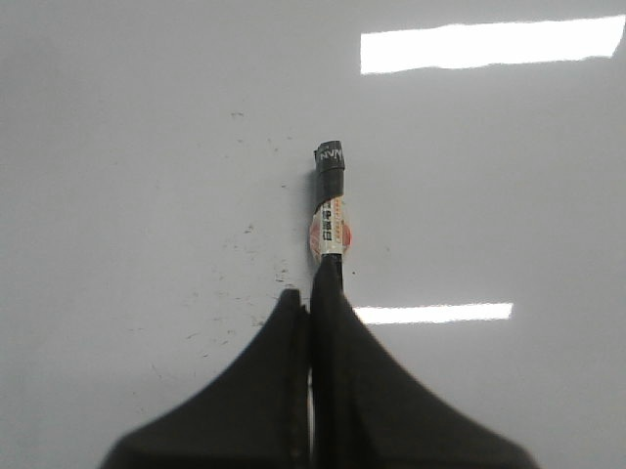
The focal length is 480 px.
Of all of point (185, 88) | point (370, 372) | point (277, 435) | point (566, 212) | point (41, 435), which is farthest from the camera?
point (185, 88)

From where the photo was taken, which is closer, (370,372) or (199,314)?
(370,372)

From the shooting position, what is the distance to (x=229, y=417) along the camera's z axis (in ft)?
0.212

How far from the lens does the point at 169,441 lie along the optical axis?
0.187 feet

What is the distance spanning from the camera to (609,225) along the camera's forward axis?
350 millimetres

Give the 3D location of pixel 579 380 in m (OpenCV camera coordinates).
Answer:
(0.178, 0.112, 0.324)

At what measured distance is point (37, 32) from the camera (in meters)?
0.391

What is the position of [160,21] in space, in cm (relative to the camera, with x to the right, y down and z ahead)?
(-12.4, -15.5, 39.3)

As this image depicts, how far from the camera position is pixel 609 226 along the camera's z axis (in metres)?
0.350

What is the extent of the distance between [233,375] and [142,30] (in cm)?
37.8

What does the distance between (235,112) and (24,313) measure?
0.207 metres

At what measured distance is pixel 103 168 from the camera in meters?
0.362

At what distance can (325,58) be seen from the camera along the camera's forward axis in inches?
15.18

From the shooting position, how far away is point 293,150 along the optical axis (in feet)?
1.201

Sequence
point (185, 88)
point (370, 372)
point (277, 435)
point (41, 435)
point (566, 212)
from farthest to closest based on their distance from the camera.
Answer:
point (185, 88) → point (566, 212) → point (41, 435) → point (370, 372) → point (277, 435)

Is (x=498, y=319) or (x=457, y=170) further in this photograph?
(x=457, y=170)

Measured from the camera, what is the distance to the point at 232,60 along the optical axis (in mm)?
385

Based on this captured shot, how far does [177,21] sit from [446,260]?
0.284 meters

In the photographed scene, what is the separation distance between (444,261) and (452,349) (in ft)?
0.199

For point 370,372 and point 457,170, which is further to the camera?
point 457,170

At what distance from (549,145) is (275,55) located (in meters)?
0.223

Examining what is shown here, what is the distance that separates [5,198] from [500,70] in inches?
15.34

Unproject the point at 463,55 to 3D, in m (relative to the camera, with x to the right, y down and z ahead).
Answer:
(0.119, -0.126, 0.386)
